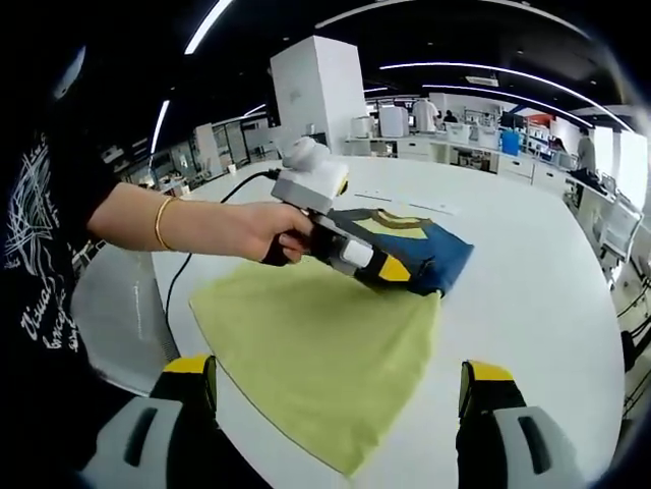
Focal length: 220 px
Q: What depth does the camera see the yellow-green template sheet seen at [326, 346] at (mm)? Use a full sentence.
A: Relative to the camera, the yellow-green template sheet seen at [326, 346] sits at a depth of 227 mm.
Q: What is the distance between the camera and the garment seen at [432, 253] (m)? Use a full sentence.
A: The garment seen at [432, 253] appears at a camera distance of 0.329 m.
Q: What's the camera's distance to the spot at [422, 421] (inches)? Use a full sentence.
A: In camera coordinates, the spot at [422, 421] has a depth of 5.6 in.
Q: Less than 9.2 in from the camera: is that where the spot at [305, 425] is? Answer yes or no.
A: Yes.
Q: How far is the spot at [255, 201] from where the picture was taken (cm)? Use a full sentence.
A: The spot at [255, 201] has a depth from the camera of 72.1 cm.
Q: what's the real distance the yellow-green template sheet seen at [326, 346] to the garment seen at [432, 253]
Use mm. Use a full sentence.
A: In the real scene, the yellow-green template sheet seen at [326, 346] and the garment seen at [432, 253] are separated by 228 mm, point to point.
